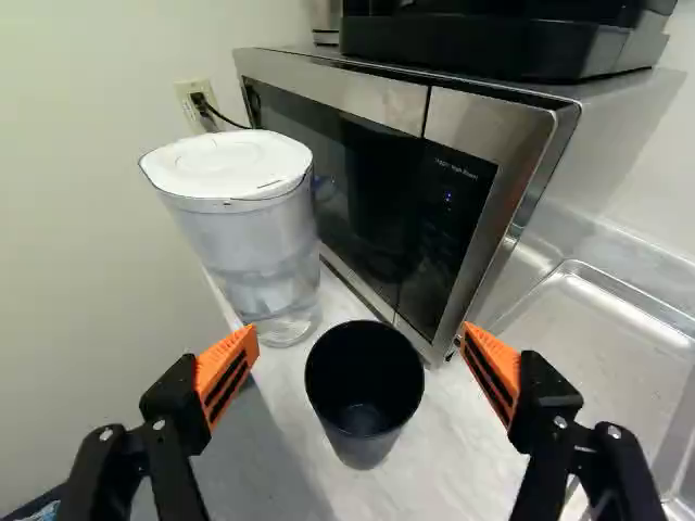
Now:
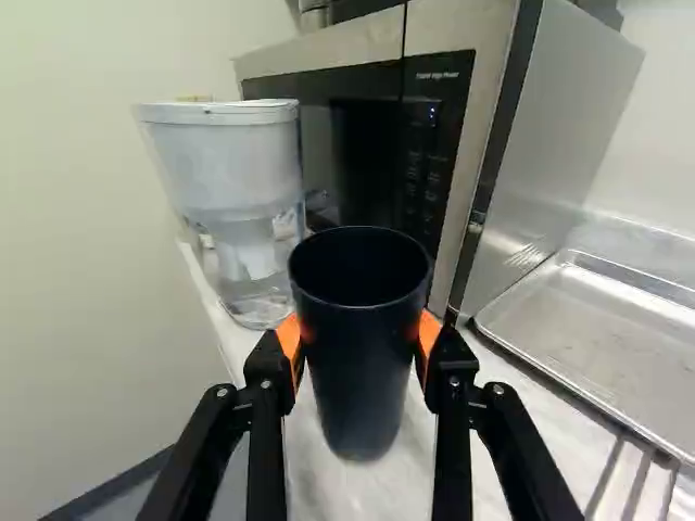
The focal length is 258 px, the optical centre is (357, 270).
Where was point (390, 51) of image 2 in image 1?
[409, 126]
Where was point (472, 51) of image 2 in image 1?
[495, 165]
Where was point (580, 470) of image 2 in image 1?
hidden
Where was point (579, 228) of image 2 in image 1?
[590, 239]
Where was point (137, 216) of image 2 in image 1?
[146, 213]
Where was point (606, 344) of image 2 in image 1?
[590, 367]
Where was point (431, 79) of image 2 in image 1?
[450, 169]
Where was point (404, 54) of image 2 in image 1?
[424, 136]
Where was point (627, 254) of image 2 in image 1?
[629, 270]
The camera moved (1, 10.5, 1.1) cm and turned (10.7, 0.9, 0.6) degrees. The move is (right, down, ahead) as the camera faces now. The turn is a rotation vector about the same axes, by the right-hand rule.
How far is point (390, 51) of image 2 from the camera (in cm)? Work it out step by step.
Match in image 1: (409, 126)
Lens distortion: small
With the camera's turn undone = (409, 126) rotated by (-10.7, -0.9, -0.6) degrees = (400, 184)
Disparity in y = 184 - 51 = 133 px
Pixels from centre = 184 - 270 = -86 px
Depth = (focal length * move down - pixels from centre * move ahead) / disparity = (258 * 10.5 - (-86) * 1.1) / 133 = (2709 - (-94.6)) / 133 = 2803.6 / 133 = 21.1 cm
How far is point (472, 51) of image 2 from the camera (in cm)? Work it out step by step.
Match in image 1: (495, 165)
Lens distortion: small
With the camera's turn undone = (495, 165) rotated by (-10.7, -0.9, -0.6) degrees = (482, 217)
Disparity in y = 217 - 51 = 166 px
Pixels from centre = 217 - 270 = -53 px
Depth = (focal length * move down - pixels from centre * move ahead) / disparity = (258 * 10.5 - (-53) * 1.1) / 166 = (2709 - (-58.3)) / 166 = 2767.3 / 166 = 16.7 cm
